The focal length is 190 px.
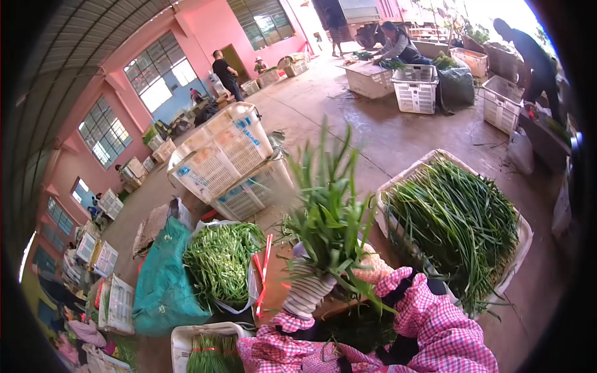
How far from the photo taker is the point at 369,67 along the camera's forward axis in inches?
77.02

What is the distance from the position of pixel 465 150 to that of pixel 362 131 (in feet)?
3.428

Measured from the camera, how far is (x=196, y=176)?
3.527 feet

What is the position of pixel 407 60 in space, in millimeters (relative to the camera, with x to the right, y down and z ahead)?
(1526, -1616, 1821)

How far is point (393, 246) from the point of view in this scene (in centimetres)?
62.3

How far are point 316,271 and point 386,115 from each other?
2004 millimetres

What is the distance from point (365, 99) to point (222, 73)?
2.997 m

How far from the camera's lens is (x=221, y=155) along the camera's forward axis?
1099 mm

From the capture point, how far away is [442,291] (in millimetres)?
345

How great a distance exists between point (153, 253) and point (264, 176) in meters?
0.970

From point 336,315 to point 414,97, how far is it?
1.887m

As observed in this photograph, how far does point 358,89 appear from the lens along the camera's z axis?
7.903 feet

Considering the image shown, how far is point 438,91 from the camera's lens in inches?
50.85

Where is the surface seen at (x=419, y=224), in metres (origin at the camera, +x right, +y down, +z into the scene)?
(0.438, 0.145, 0.541)

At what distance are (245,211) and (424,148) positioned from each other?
1.548 metres

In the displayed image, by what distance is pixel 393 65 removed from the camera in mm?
1717

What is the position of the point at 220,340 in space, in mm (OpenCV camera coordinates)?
(-360, 794, 663)

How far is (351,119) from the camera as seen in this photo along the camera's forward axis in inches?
77.86
